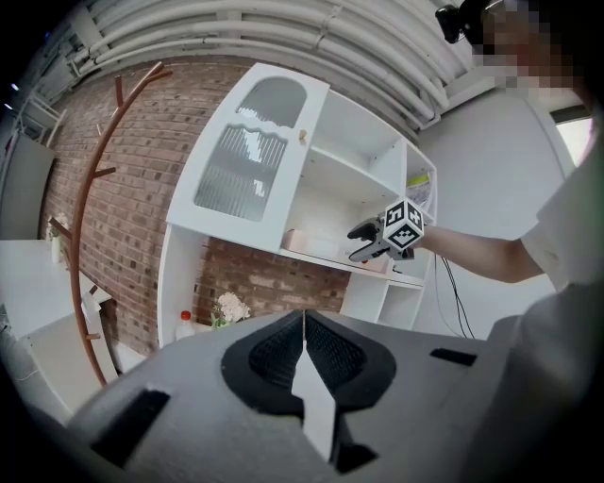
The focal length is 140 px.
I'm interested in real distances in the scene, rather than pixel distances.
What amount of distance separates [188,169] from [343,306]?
2.622 ft

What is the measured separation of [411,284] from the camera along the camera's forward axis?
1.689 ft

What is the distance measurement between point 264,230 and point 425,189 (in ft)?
2.636

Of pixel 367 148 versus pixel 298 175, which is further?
pixel 367 148

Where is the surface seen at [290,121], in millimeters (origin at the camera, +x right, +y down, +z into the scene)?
(-31, -345, 343)

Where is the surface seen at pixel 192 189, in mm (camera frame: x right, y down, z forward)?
(-265, -125, 291)

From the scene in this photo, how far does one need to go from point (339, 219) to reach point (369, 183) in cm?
23.1

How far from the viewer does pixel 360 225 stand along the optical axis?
400mm

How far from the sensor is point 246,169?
0.325 metres

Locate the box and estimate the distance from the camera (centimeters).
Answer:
[316,246], 38.0 centimeters

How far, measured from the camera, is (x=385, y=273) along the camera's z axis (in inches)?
17.84

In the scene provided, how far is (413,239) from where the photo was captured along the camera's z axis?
25.7cm

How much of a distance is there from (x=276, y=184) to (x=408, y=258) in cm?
39.5

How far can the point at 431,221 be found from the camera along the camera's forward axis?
54.6 cm

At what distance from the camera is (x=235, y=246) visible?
61.9 centimetres

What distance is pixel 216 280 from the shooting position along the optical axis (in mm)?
595

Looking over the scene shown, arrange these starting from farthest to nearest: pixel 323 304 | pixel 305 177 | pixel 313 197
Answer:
pixel 323 304 → pixel 313 197 → pixel 305 177

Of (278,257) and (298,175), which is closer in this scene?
(298,175)
